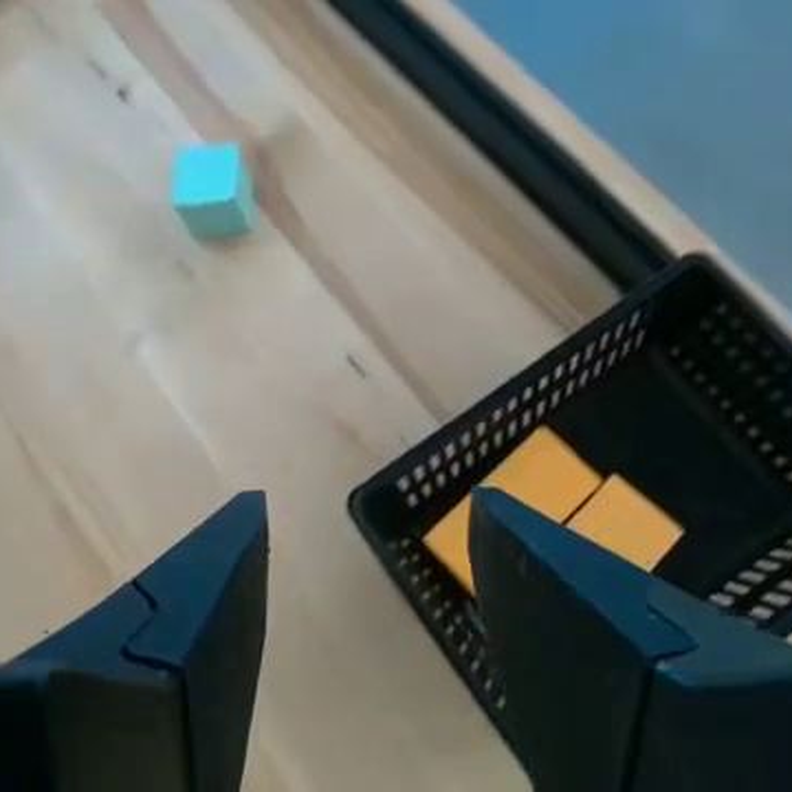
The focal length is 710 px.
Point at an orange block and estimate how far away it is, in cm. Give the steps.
Position in the image: (619, 518)
Edges: (591, 498), (664, 558)
Size in pixels = √((664 - 591)² + (558 - 498)²) = 94 px
Physical size ≈ 3.1 cm
Depth = focal length · physical size / size in pixels = 710 · 3.1 / 94 = 23.4 cm
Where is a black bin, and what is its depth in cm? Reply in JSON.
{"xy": [678, 392], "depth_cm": 29.0}
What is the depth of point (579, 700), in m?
0.07
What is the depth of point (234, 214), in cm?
33.0
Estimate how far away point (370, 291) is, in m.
0.33
